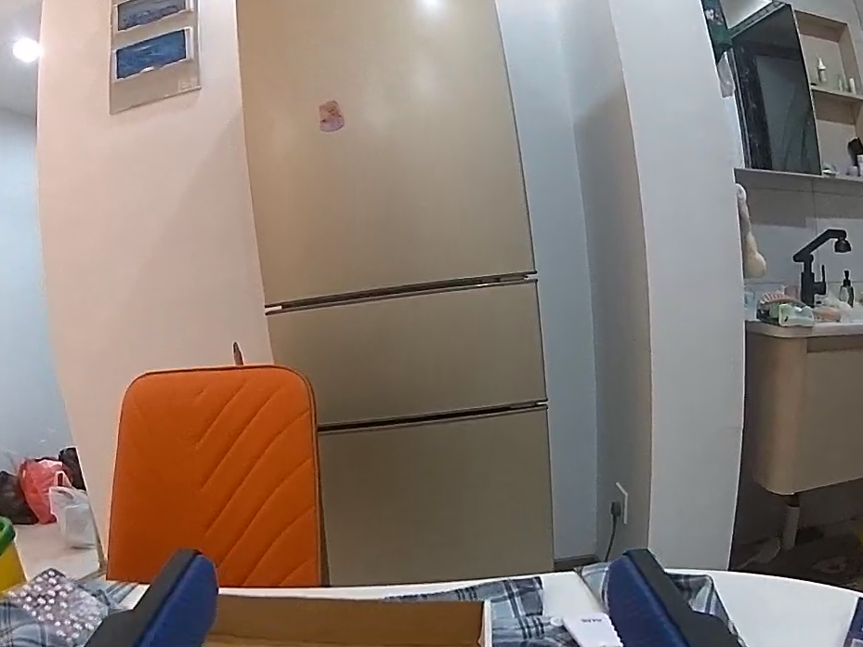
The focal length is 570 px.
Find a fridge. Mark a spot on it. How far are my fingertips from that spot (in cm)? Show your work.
Where the fingertips would meet: pixel (418, 556), depth ≈ 12.9 cm
Fridge: pixel (379, 126), depth ≈ 99.4 cm
Ahead = object depth - fingertip depth = 99.4 - 12.9 = 86.5 cm
Right of the fingertips ≈ -6.6 cm
Down from the fingertips ≈ -55.2 cm
Straight-line distance = √(ahead² + right² + down²) = √(86.5² + (-6.6)² + (-55.2)²) = 102.8 cm
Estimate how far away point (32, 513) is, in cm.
250.8
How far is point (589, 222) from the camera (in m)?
1.466
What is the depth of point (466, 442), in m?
1.123
